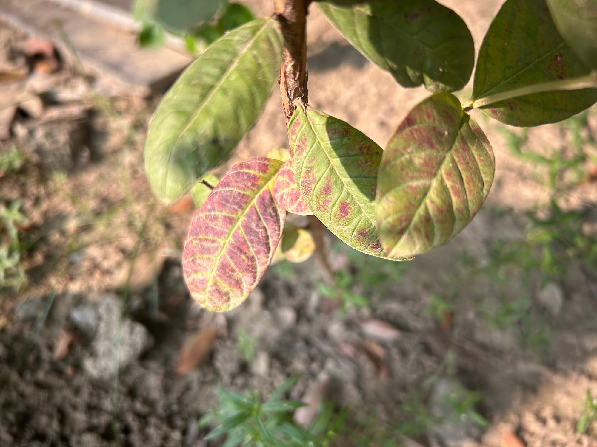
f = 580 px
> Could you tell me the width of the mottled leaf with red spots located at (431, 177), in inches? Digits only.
1.8
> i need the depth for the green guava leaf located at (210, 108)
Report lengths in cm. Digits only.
23.4
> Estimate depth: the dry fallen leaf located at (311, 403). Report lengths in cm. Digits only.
55.3
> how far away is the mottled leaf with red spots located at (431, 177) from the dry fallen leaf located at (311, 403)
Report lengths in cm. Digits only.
37.2
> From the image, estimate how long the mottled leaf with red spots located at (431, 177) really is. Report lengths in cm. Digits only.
6.7
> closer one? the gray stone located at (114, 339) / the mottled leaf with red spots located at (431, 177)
mottled leaf with red spots
